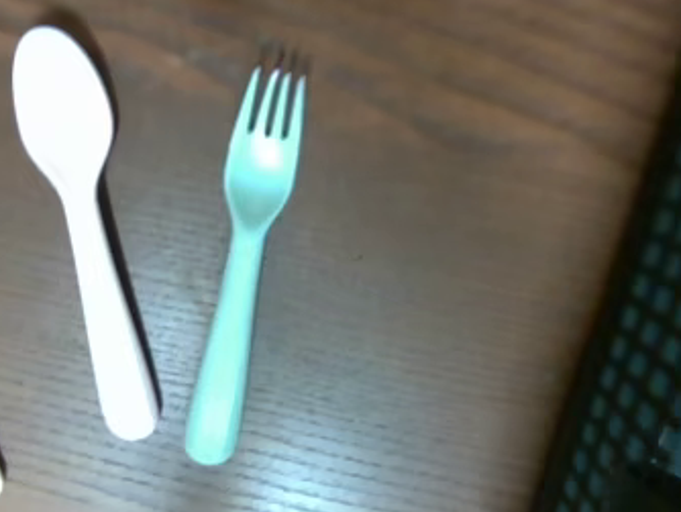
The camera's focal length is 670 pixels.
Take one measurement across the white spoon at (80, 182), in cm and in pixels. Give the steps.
True size ≈ 15.9 cm
Endpoints: (42, 27), (144, 435)
Size in pixels = √((144 - 42)² + (435 - 27)²) = 421 px
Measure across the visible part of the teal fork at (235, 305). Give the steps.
True size ≈ 16.3 cm
Endpoints: (207, 464), (281, 59)
Size in pixels = √((281 - 207)² + (464 - 59)²) = 412 px
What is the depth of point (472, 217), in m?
0.254
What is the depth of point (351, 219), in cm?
25.3
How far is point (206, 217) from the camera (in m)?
0.252
